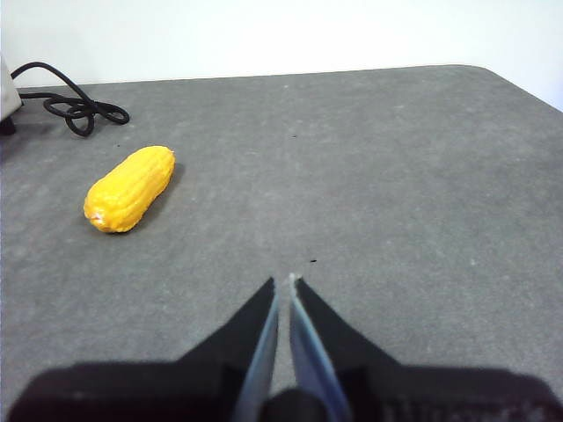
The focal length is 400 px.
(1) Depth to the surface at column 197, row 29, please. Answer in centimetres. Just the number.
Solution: 68.0
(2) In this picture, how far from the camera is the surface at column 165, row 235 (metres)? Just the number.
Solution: 0.348
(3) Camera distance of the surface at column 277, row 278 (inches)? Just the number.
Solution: 11.8
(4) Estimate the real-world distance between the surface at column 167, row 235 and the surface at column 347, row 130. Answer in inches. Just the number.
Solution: 11.3
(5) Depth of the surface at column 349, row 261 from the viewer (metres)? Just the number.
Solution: 0.315
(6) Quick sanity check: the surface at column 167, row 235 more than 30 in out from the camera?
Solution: no
